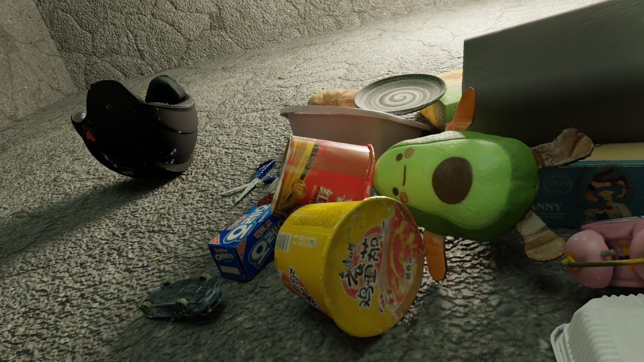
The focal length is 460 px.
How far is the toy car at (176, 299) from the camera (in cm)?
57.6
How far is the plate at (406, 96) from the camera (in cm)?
88.7
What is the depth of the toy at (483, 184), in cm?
52.4
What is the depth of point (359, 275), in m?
0.437
